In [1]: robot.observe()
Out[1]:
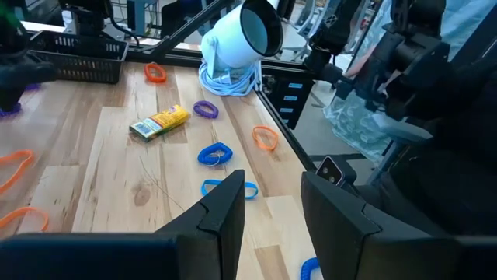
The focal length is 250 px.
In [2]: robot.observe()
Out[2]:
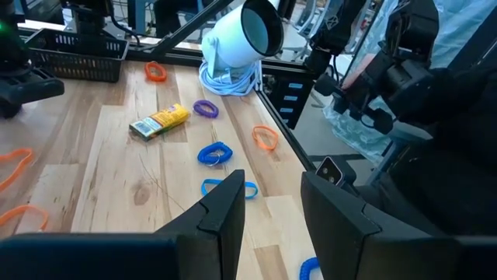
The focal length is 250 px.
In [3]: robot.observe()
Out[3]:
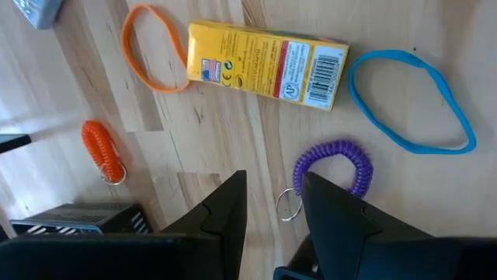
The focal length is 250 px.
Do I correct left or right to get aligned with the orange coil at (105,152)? Left, judging by the image.
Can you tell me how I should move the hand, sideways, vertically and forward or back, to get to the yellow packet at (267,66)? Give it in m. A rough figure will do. Travel 0.00 meters to the left, 0.05 meters up and 0.06 meters forward.
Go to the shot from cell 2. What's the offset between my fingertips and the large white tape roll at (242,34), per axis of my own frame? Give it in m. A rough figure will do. Approximately 0.02 meters to the left, 0.08 meters up and 0.40 meters forward.
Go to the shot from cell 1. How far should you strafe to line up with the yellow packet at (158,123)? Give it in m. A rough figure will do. I'd say 0.16 meters to the left.
